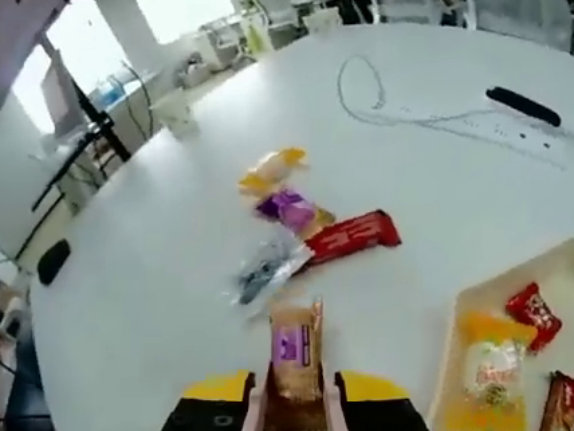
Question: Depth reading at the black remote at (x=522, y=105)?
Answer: 26.1 cm

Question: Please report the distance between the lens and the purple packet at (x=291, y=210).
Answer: 24.8 cm

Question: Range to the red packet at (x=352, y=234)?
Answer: 22.0 cm

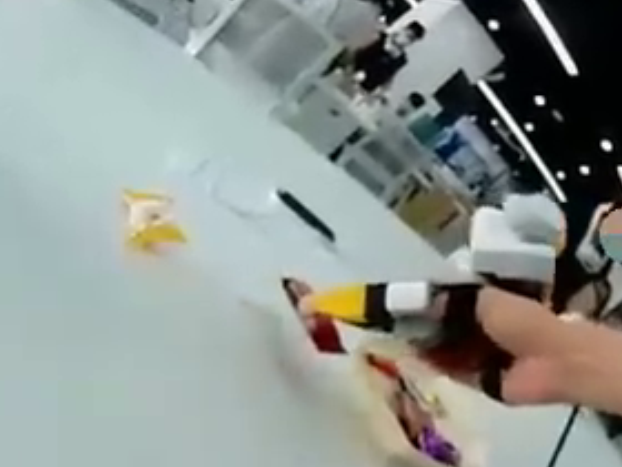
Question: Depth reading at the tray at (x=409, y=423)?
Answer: 43.8 cm

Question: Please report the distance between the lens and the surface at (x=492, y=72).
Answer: 552.2 cm

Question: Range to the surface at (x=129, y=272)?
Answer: 36.3 cm

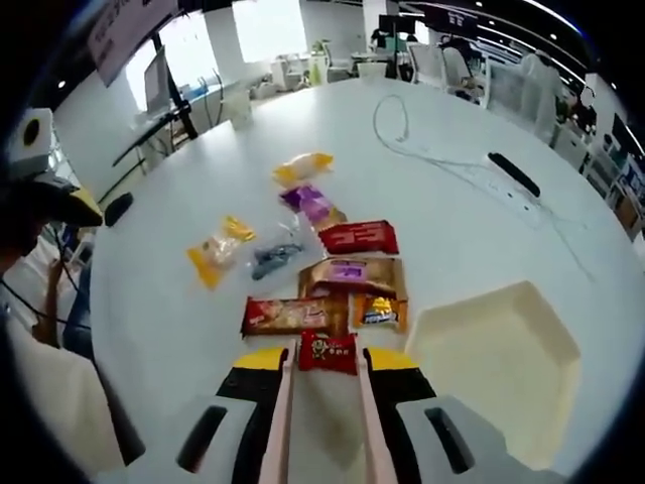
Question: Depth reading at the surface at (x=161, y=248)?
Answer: 22.7 cm

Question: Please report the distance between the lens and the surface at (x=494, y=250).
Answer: 17.6 cm

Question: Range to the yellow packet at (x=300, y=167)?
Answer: 25.2 cm

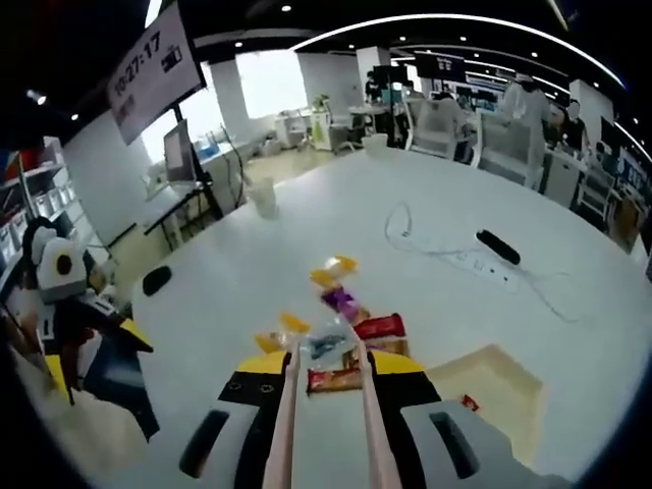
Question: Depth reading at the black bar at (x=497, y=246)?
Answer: 35.6 cm

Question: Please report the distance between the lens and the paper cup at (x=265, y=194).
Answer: 56.1 cm

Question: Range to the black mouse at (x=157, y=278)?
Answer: 42.2 cm

